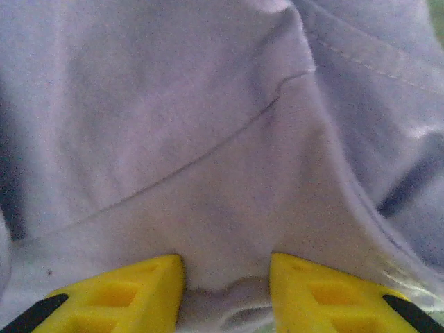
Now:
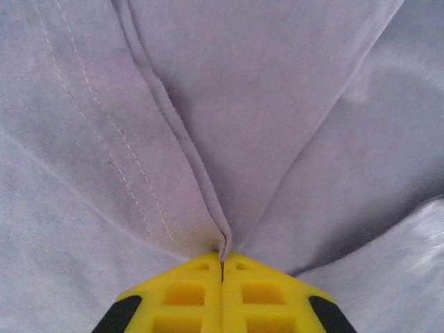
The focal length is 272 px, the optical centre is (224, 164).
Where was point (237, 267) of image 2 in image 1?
on the gripper
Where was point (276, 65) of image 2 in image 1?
out of view
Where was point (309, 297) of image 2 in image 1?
on the gripper
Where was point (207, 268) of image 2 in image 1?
on the gripper
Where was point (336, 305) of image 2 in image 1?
on the gripper
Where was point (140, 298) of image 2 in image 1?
on the gripper
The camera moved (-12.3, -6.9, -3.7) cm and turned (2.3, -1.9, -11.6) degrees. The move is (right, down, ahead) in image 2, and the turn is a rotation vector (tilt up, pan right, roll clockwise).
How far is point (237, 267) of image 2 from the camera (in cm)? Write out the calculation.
Match in image 1: it moves with the camera, so can't triangulate
Depth by eye ≈ 8.1 cm
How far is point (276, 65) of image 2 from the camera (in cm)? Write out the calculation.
Match in image 1: out of view, so can't triangulate
Depth by eye ≈ 9.2 cm
